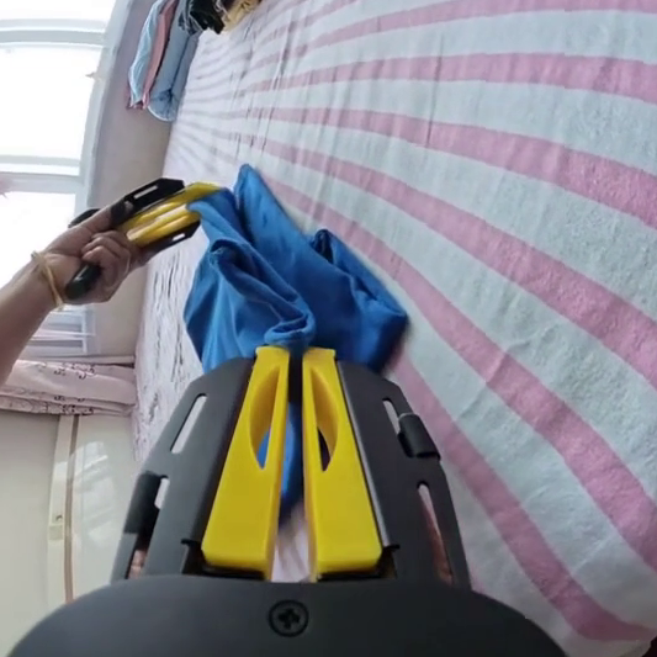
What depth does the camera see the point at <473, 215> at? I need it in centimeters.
14.8 cm.
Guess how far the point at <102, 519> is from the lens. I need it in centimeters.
155.5 cm.
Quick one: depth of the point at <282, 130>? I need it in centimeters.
35.0 cm.
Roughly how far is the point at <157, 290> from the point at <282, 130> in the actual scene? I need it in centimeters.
120.3 cm.
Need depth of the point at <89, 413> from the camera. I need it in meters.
2.124 m.
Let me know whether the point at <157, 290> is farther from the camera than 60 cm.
Yes.
